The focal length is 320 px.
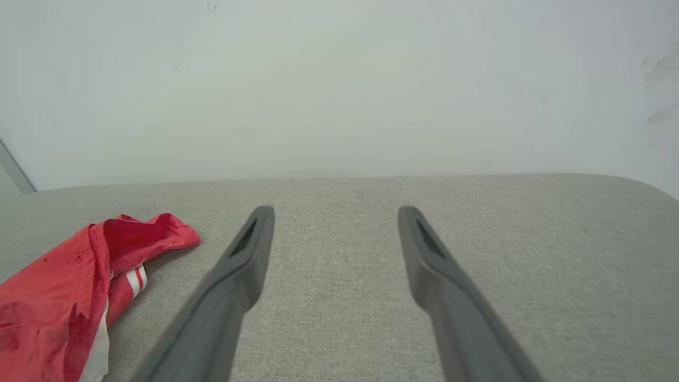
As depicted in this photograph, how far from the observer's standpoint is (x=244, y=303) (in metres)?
0.079

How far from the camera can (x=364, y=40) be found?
51.4 cm

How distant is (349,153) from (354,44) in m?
0.196

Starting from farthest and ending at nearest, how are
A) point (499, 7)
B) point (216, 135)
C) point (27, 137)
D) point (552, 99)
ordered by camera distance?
point (27, 137), point (216, 135), point (552, 99), point (499, 7)

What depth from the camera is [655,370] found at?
199mm

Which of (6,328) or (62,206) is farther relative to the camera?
(62,206)

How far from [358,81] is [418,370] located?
18.15 inches

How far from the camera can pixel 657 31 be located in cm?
46.3

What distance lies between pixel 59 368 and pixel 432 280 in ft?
0.803

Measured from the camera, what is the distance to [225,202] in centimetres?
42.7

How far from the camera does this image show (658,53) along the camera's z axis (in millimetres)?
477

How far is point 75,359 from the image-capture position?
0.634 ft

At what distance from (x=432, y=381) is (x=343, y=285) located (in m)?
0.101

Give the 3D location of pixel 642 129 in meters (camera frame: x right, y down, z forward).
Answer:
(0.531, -0.107, 0.537)

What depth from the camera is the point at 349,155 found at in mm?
620

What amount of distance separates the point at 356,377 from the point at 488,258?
167 mm

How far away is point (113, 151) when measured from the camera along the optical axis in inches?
26.95

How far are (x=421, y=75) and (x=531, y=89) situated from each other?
18.4 centimetres

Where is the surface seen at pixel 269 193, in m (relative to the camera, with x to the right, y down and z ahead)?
(-0.099, 0.004, 0.438)

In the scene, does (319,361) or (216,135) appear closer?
(319,361)

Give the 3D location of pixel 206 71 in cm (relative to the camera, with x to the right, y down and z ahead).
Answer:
(-24.5, -22.0, 56.8)

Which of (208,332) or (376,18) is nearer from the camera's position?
(208,332)

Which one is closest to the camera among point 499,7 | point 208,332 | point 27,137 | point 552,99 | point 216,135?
point 208,332
